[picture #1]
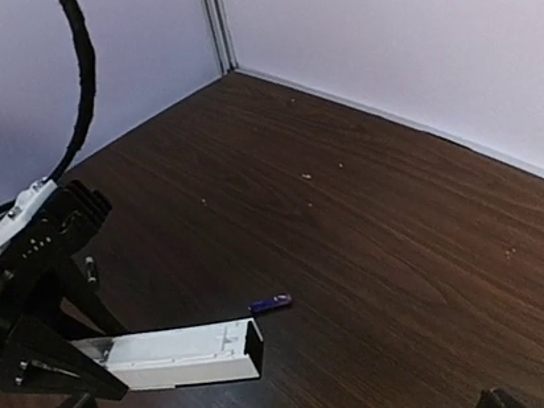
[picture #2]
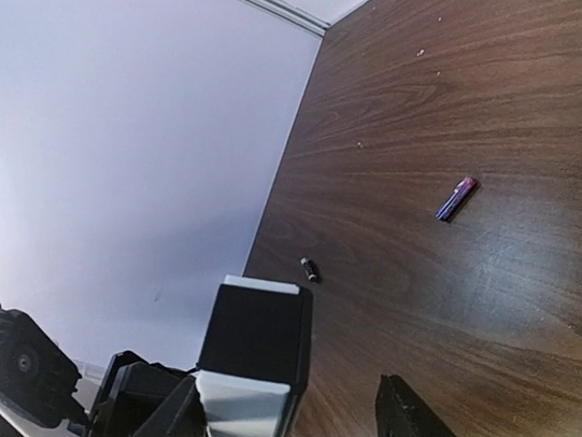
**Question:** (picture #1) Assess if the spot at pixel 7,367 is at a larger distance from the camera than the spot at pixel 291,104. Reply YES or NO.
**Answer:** NO

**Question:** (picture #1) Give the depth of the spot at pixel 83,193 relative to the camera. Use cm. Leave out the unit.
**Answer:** 19

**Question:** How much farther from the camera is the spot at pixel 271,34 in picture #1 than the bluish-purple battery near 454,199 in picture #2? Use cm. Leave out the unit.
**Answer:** 51

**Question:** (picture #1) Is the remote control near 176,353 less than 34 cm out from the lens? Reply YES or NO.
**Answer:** YES

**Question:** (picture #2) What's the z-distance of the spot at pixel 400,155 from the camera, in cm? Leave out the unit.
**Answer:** 37

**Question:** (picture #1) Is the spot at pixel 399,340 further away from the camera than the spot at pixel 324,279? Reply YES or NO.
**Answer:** NO

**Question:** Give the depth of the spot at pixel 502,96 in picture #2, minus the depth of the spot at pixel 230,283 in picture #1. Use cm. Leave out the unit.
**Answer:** -22

